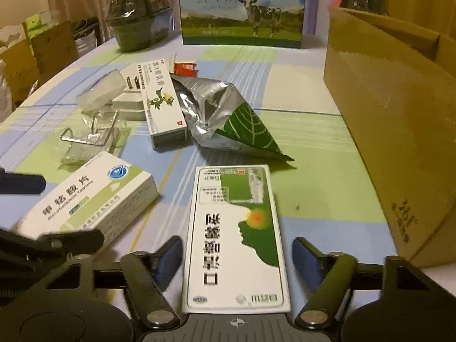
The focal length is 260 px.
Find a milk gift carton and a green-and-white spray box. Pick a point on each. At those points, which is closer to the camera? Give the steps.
Milk gift carton: at (243, 3), depth ≈ 46.2 cm
Green-and-white spray box: at (238, 238), depth ≈ 13.3 cm
Depths: 13.3 < 46.2
Closer to the camera: green-and-white spray box
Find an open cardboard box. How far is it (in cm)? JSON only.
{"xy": [413, 126], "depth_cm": 14.9}
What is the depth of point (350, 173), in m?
0.238
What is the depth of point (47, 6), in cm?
119.9
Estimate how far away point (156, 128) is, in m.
0.251
